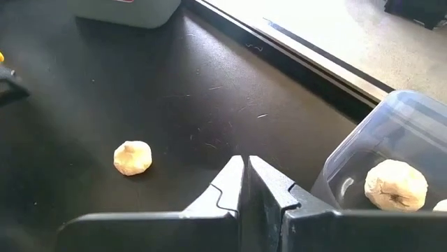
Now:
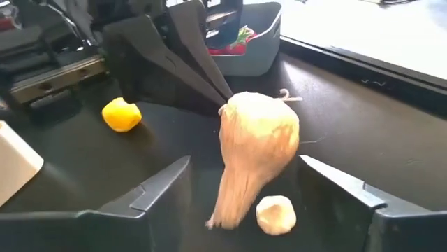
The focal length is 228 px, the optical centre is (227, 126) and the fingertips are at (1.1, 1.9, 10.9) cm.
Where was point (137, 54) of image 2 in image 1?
out of view
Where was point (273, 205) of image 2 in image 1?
[124, 146]
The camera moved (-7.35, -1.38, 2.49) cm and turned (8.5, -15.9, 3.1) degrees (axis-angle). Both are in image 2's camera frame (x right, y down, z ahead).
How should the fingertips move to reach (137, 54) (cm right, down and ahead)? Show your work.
Match in image 1: out of view, so can't triangulate
Depth ≈ 13.4 cm
Right of the camera = (x − centre x) × depth ÷ focal length = (137 − 227) × 13.4 ÷ 228 = -5.3 cm
Down from the camera = (y − centre y) × depth ÷ focal length = (54 − 126) × 13.4 ÷ 228 = -4.2 cm
From the fingertips = (right, down, depth) − fingertips = (-5.3, -4.2, 13.4) − (1.1, 1.9, 10.9) = (-6.4, -6.1, 2.5) cm
If I closed now, would that point be between the fingertips? no
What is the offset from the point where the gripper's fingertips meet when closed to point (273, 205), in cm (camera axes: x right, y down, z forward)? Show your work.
Match in image 1: (124, 146)
Lens distortion: small
With the camera's turn undone = (124, 146) rotated by (-8.5, 15.9, -3.1) degrees = (194, 182)
Shift in x = 194 − 273 = -79 px
Pixels from centre = 194 − 227 = -33 px
Depth = (focal length × move right − pixels from centre × move ahead) ÷ shift = (228 × (-7.35) − (-33) × 2.49) ÷ (-79) = (-1675.8 − (-82.17)) ÷ (-79) = -1593.63 ÷ (-79) = 20.2 cm
Right of the camera = (x − centre x) × depth ÷ focal length = (273 − 227) × 20.2 ÷ 228 = 4.1 cm
Down from the camera = (y − centre y) × depth ÷ focal length = (205 − 126) × 20.2 ÷ 228 = 7.0 cm
From the fingertips = (right, down, depth) − fingertips = (4.1, 7.0, 20.2) − (1.1, 1.9, 10.9) = (3.0, 5.1, 9.3) cm
If I closed now, would that point be between the fingertips? no
